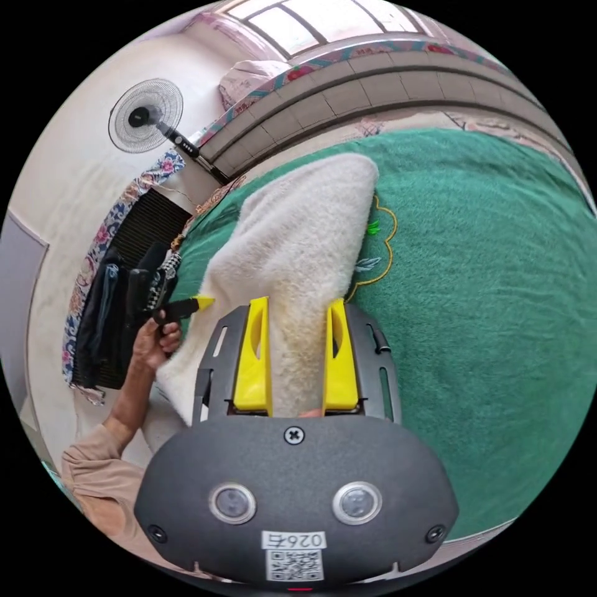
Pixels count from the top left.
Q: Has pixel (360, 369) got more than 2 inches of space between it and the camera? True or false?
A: True.
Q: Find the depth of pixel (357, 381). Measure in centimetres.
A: 6.7 centimetres.
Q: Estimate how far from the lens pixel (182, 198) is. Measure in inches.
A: 42.6 inches.
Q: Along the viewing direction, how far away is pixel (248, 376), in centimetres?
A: 6.9 centimetres.
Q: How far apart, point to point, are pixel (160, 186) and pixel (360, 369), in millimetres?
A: 1664 millimetres.
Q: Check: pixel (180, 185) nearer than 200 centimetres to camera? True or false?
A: True.
